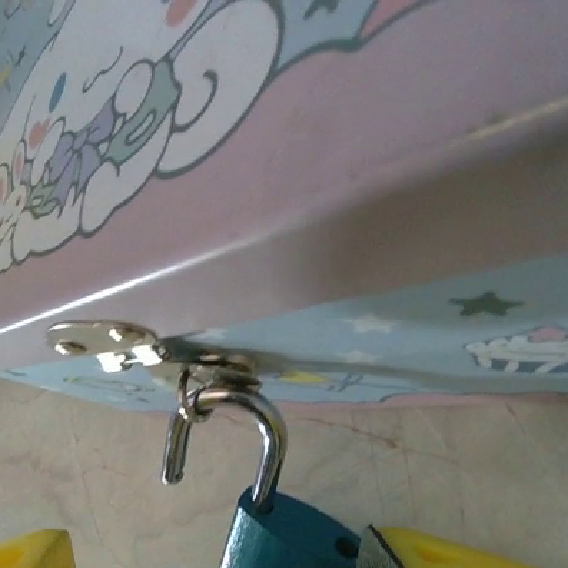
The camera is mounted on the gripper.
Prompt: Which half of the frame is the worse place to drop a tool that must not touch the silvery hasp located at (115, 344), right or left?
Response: Left.

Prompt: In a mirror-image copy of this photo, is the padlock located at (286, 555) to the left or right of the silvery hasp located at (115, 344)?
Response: Left.

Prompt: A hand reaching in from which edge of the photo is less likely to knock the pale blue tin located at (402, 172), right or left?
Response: Left.

